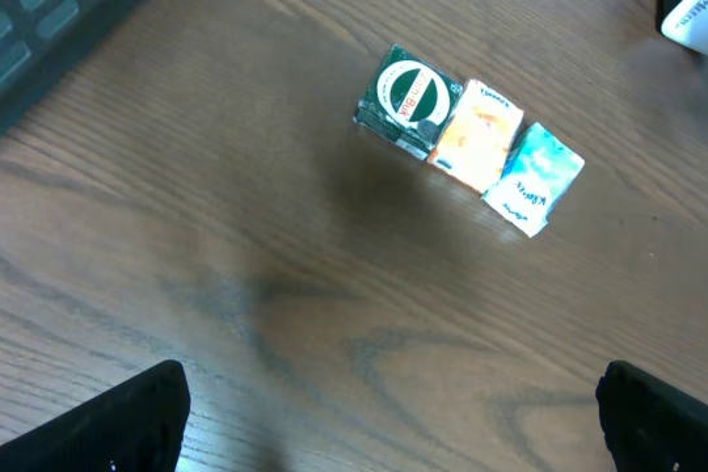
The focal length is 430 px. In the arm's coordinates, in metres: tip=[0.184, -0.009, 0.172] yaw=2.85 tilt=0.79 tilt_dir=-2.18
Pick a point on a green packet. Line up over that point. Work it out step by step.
Green packet: at (408, 100)
Going straight down, the gripper lands at: (299, 369)
Offset right in the image ≈ 0.062 m
Offset up in the image ≈ 0.187 m
Image right, in the arm's axes = (cos(yaw), sin(yaw)) = (cos(2.85), sin(2.85)) = (-0.958, 0.287)
Image up, in the arm's axes = (-sin(yaw), cos(yaw)) = (-0.287, -0.958)
Move = offset right × image right + offset up × image up = 0.062 × (-0.958, 0.287) + 0.187 × (-0.287, -0.958) = (-0.113, -0.161) m
Goal = tip + move = (0.184, -0.009) + (-0.113, -0.161) = (0.071, -0.170) m
Length of the move = √((-0.113)² + (-0.161)²) = 0.197 m
Lined up before moving (within 0.02 m)? 0.197 ≥ 0.02, so no
